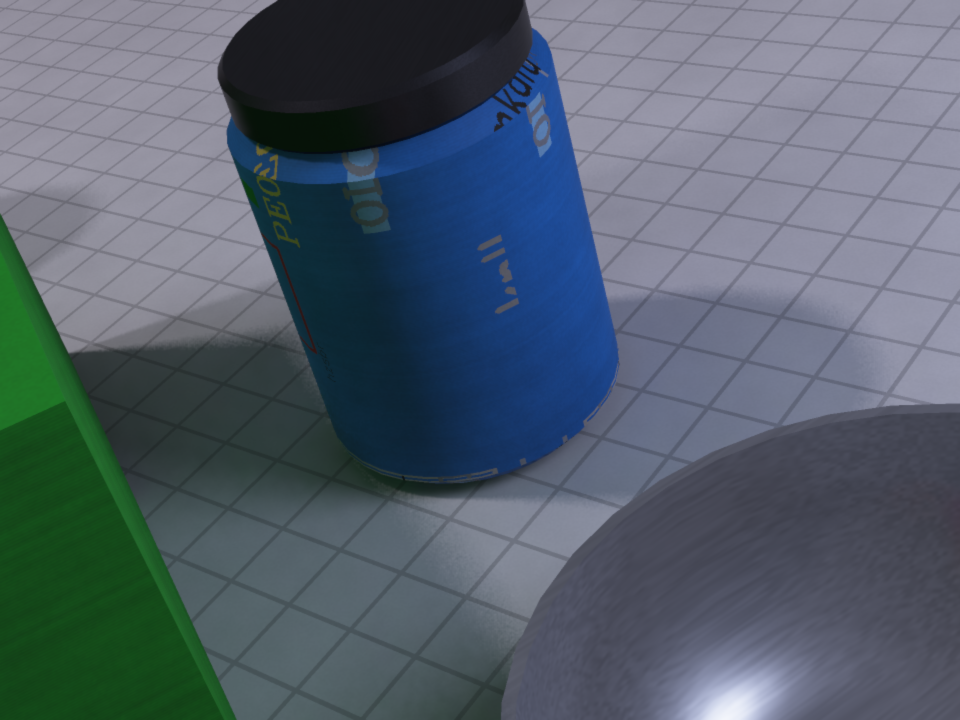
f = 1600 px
From where the picture was taken, the jar at column 424, row 227 is about 39.7 cm away.
When the surface at column 374, row 268 and the surface at column 15, row 562 are compared by camera distance, the farther is the surface at column 374, row 268.
The estimated depth of the surface at column 434, row 185 from the camera is 39.1 cm.
